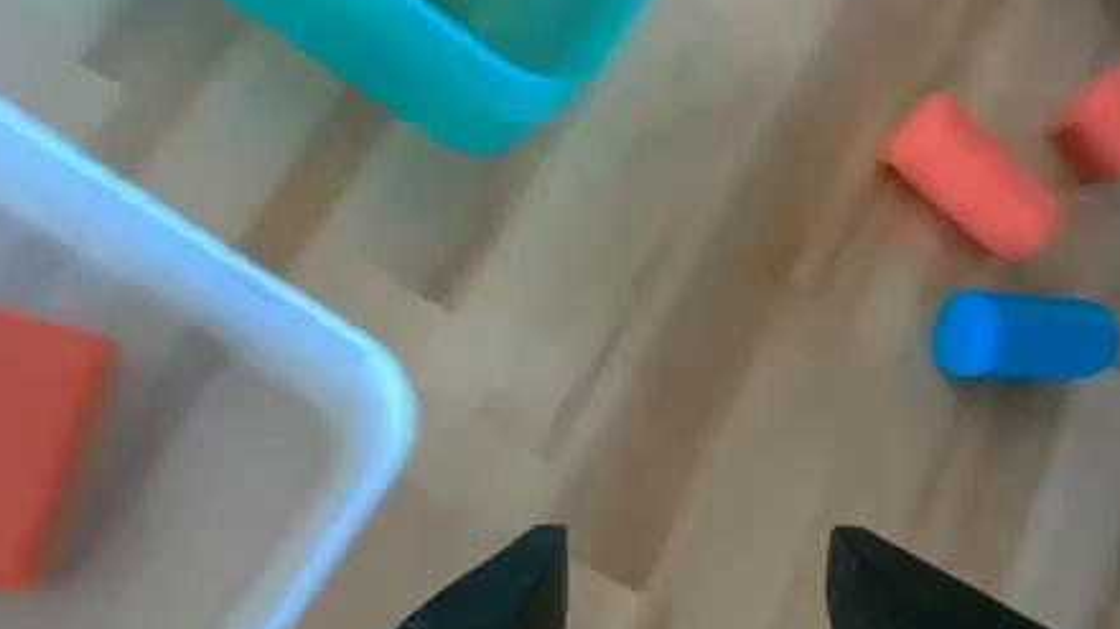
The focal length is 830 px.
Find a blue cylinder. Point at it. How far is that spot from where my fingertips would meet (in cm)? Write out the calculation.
Where the fingertips would meet: at (713, 569), depth ≈ 11.0 cm
Blue cylinder: at (1014, 337), depth ≈ 28.2 cm
Forward = object depth − fingertip depth = 28.2 − 11.0 = 17.2 cm
Right of the fingertips ≈ 11.9 cm
Down from the fingertips ≈ -4.9 cm
Distance = √(forward² + right² + down²) = √(17.2² + 11.9² + (-4.9)²) = 21.5 cm
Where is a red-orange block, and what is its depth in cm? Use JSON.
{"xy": [24, 375], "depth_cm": 18.2}
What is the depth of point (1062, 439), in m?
0.322
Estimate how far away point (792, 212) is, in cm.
28.5
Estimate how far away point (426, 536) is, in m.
0.229
